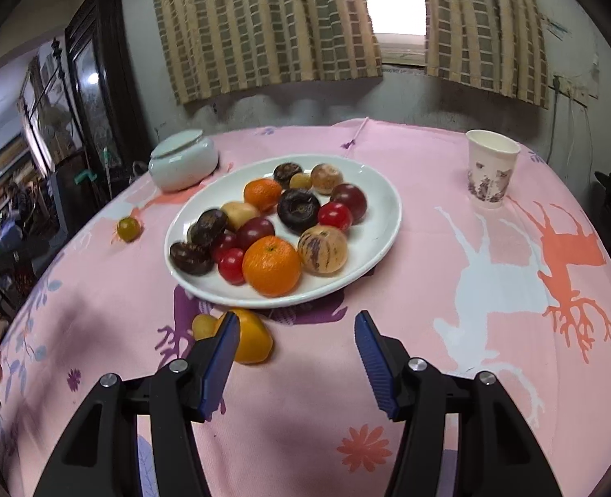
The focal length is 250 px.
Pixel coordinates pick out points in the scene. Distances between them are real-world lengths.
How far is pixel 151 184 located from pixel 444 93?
3.148ft

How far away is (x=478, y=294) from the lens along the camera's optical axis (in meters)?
0.175

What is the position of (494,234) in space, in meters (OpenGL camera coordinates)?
(0.207, 0.016, -0.217)

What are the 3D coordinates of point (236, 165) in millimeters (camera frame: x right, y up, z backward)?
(-120, 145, -412)

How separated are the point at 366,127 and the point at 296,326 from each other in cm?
43.1

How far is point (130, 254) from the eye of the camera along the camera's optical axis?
0.290m

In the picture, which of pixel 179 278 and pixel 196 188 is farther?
pixel 196 188

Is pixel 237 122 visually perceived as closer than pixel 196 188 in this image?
No

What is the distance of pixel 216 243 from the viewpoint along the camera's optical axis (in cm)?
22.5

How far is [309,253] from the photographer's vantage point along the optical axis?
195 millimetres

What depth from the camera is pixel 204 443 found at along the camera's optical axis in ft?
0.403

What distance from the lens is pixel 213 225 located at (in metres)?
0.209

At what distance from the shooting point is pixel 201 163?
0.397m

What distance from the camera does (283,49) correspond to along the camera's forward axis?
0.690 metres

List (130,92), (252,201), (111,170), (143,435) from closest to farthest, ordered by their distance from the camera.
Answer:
1. (143,435)
2. (252,201)
3. (130,92)
4. (111,170)

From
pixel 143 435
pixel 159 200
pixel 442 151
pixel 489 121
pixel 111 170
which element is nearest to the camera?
pixel 143 435

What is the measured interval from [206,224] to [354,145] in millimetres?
294

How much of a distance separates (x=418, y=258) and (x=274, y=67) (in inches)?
33.26

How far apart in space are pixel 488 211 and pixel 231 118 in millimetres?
1121

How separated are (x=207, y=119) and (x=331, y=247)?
3.895 ft

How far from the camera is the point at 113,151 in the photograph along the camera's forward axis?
1085 mm

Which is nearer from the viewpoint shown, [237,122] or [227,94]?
[227,94]

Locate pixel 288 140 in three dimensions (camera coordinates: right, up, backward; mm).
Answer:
(-32, 217, -470)
